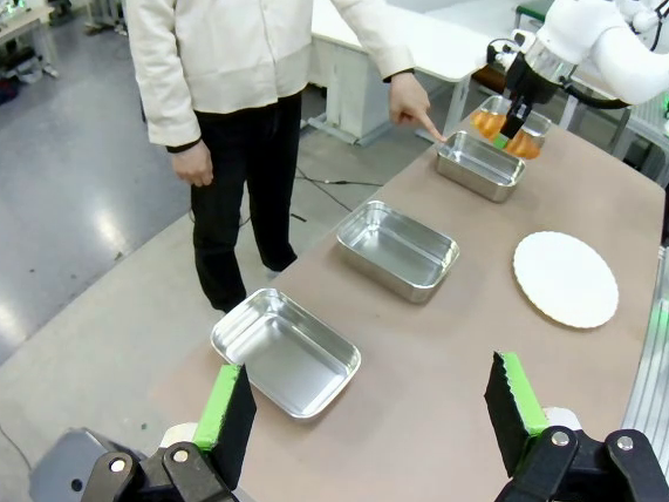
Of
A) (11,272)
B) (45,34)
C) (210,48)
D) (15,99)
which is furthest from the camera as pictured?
(45,34)

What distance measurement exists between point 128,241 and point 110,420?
2.928 feet

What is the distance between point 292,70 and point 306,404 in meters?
0.749

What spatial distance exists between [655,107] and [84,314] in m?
2.632

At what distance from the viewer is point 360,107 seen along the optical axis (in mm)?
2295

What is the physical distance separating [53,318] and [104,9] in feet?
13.888

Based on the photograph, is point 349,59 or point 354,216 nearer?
point 354,216

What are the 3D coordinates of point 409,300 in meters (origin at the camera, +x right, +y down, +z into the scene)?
(0.119, 0.079, 0.665)

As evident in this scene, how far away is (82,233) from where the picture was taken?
6.246ft

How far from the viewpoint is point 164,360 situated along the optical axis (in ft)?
4.942

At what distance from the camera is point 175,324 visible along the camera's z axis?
1.613m

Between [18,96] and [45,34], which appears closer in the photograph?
[18,96]

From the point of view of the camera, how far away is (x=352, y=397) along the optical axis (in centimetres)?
55.3

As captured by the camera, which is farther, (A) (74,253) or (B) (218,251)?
(A) (74,253)

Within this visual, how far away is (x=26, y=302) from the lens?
1.610 m

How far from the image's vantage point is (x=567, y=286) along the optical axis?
686 mm

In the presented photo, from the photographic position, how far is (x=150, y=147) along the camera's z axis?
2399 millimetres

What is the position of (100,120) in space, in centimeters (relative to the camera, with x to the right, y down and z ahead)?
(-167.6, -93.9, 262.6)

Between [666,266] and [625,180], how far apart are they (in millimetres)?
270

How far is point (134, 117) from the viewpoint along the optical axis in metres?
2.642

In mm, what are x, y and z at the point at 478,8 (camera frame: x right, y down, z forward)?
(794, -1343, 1997)

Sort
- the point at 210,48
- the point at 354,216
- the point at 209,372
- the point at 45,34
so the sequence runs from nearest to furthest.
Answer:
the point at 209,372 < the point at 354,216 < the point at 210,48 < the point at 45,34

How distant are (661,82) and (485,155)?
481mm
